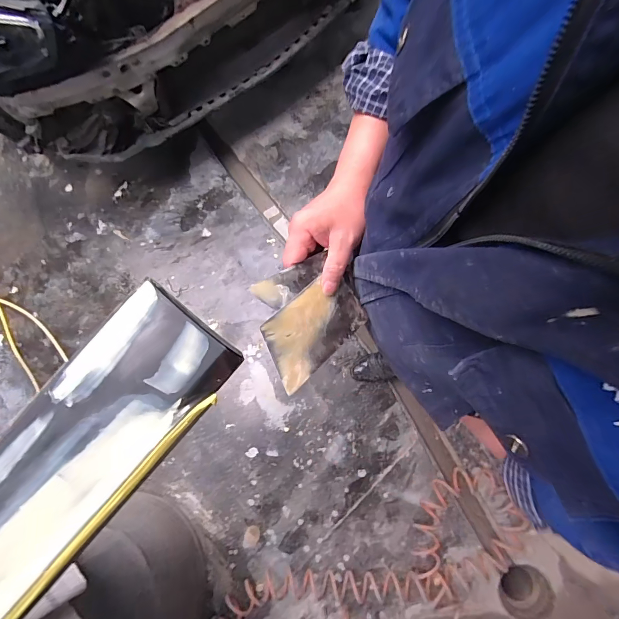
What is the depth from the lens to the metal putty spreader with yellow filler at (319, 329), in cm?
36.7
